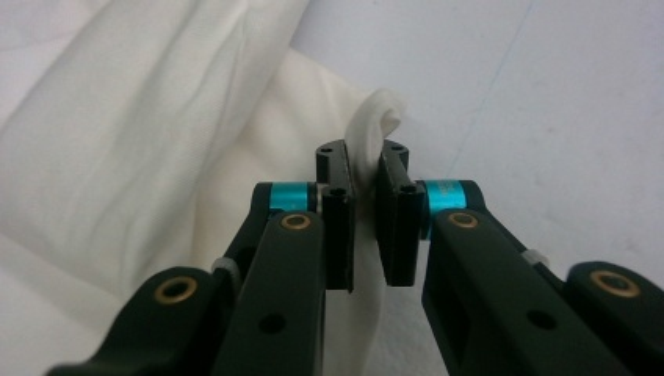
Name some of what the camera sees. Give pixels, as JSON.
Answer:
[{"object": "shirt", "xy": [157, 141]}]

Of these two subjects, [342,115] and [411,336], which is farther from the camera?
[342,115]

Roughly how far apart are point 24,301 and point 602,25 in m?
0.23

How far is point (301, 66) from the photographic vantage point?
0.425 ft

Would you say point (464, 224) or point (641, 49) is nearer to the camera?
point (464, 224)

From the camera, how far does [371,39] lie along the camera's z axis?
0.450ft

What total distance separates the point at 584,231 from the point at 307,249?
92 mm

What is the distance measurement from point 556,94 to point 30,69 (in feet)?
0.67

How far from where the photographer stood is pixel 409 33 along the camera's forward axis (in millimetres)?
137

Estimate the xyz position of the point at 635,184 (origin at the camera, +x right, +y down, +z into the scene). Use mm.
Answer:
(98, -1, 109)

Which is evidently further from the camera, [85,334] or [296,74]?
[296,74]

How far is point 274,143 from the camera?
11.7 cm

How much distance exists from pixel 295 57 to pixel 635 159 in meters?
0.12

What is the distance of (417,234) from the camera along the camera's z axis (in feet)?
0.27

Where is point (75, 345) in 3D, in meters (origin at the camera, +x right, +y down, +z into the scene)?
(-0.075, 0.046, 0.099)

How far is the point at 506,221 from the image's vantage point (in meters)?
0.11

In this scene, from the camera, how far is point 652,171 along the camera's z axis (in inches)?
4.34

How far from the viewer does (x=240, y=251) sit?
0.07m
